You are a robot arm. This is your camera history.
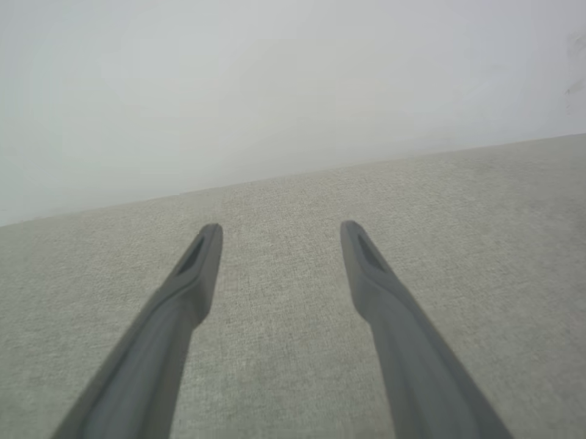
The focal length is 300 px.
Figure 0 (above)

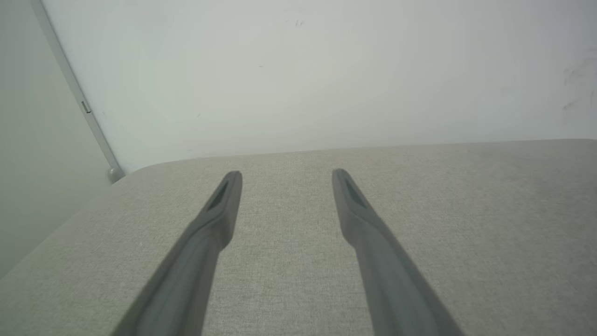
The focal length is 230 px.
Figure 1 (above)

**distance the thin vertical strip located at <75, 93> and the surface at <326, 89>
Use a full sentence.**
The 3D distance between the thin vertical strip located at <75, 93> and the surface at <326, 89> comes to 757mm.

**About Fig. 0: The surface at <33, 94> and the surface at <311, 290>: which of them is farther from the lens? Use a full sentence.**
Of the surface at <33, 94> and the surface at <311, 290>, the more remote from the camera is the surface at <33, 94>.

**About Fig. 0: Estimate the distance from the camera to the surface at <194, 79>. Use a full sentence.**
The surface at <194, 79> sits 476mm from the camera.

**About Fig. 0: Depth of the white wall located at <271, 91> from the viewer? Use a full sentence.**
Looking through the camera, the white wall located at <271, 91> is about 502mm away.

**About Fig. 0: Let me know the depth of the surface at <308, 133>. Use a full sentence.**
As far as I can tell, the surface at <308, 133> is 552mm from the camera.

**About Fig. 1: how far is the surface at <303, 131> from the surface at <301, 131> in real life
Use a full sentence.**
The surface at <301, 131> and the surface at <303, 131> are 8mm apart.

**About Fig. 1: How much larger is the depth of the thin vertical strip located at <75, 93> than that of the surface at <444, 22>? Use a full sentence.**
From the camera, the thin vertical strip located at <75, 93> is more distant than the surface at <444, 22> by 124mm.

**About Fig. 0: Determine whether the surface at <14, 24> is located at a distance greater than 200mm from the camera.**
yes

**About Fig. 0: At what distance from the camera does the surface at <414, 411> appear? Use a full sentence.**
The surface at <414, 411> has a depth from the camera of 56mm.

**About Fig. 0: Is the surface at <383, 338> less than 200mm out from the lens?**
yes

